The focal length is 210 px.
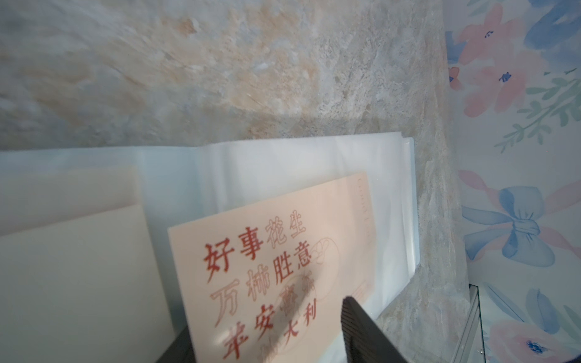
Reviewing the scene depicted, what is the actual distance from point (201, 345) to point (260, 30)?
0.484ft

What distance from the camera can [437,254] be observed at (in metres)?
0.318

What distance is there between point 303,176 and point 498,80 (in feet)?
1.370

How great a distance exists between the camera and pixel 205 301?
2.80 inches

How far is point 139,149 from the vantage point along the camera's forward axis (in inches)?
3.39

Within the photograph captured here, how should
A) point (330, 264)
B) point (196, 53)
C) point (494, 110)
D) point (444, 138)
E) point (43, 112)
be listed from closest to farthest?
point (43, 112)
point (196, 53)
point (330, 264)
point (444, 138)
point (494, 110)

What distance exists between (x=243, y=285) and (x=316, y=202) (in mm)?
57

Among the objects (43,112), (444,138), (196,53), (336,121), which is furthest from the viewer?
(444,138)

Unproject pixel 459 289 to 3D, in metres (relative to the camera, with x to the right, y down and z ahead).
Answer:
(0.310, 0.186, 0.390)

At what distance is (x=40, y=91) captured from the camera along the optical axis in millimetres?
69

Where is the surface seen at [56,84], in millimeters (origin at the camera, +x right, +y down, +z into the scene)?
(-83, -32, 72)

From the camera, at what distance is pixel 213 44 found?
10.7cm

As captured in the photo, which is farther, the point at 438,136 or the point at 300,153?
the point at 438,136

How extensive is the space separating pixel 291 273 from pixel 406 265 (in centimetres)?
18.3

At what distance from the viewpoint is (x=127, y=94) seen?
0.277ft

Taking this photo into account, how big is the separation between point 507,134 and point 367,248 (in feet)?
1.244

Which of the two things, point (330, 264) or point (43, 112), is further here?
point (330, 264)

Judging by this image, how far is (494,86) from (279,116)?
411mm

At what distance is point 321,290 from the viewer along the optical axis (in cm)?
11.9

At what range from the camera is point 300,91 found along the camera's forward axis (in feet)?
0.478

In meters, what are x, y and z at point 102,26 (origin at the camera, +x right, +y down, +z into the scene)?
(-0.074, -0.057, 0.080)

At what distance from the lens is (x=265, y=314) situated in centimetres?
8.9

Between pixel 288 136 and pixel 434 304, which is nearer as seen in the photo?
pixel 288 136
